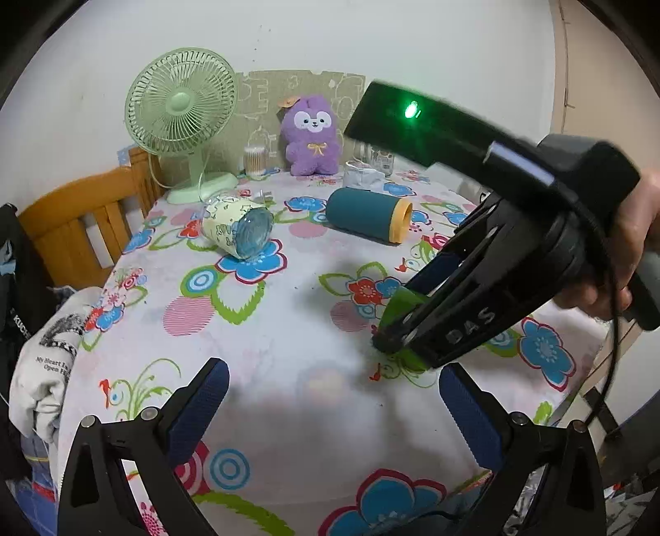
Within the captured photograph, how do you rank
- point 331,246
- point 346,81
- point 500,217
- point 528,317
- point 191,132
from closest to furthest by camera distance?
point 500,217 → point 528,317 → point 331,246 → point 191,132 → point 346,81

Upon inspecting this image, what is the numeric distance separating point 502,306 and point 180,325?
0.796 feet

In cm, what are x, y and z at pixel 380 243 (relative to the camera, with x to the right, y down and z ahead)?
(6.4, -5.8, 32.7)

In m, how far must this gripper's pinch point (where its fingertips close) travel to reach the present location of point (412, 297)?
0.08

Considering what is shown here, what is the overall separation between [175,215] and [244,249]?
249 millimetres

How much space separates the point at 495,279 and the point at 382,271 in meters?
0.21

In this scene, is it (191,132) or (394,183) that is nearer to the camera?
(191,132)

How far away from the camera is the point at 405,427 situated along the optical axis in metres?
0.15

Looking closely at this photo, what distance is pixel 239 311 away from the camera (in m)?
0.23

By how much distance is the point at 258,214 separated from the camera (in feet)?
0.88

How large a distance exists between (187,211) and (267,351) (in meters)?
0.37

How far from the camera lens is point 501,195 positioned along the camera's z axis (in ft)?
0.23

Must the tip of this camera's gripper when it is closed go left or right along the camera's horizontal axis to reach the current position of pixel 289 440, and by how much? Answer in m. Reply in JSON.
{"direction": "left", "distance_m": 0.027}

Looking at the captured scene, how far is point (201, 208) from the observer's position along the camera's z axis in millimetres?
417

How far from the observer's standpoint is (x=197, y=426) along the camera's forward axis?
76 mm

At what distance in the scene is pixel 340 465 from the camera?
0.13 meters

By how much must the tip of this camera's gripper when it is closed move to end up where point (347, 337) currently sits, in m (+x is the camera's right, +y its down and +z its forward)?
(0.013, 0.006, 0.077)

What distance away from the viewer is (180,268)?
0.899ft

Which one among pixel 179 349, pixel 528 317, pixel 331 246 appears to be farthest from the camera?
pixel 331 246

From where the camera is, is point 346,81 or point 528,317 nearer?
point 528,317

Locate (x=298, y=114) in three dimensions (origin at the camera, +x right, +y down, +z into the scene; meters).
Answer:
(-0.080, -0.414, 0.502)

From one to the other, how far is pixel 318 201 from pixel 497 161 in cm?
39.4

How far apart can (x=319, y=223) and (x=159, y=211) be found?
0.35m

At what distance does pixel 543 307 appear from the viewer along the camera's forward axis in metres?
0.24

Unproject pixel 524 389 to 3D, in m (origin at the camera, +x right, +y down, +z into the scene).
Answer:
(0.165, 0.088, 0.159)

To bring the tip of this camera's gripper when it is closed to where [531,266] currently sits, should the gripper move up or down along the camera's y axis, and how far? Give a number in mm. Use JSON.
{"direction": "up", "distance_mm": 42}
